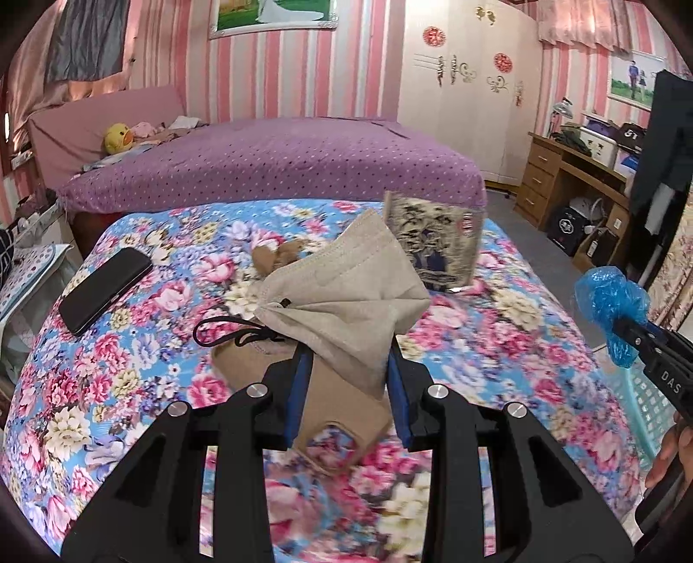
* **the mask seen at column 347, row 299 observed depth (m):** 0.107
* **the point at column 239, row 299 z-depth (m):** 0.263
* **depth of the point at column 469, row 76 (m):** 1.731
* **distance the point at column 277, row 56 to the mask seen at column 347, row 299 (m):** 2.975
